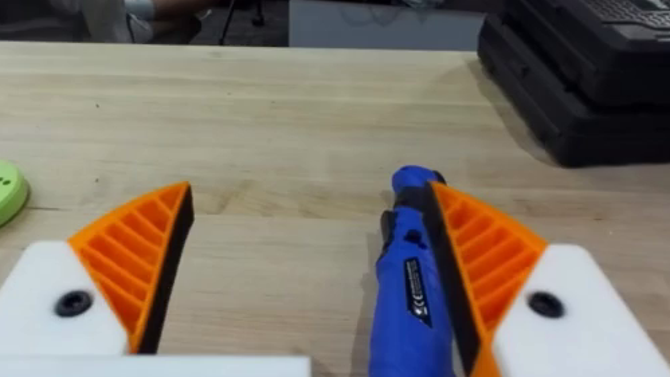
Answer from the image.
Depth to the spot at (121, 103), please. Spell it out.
fifty-two centimetres
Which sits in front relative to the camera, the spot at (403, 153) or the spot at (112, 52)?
the spot at (403, 153)
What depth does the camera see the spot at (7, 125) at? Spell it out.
forty-eight centimetres
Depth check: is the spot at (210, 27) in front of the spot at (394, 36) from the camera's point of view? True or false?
false
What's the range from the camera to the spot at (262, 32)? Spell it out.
two hundred sixty-four centimetres
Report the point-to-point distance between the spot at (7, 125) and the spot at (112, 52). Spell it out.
eighteen centimetres
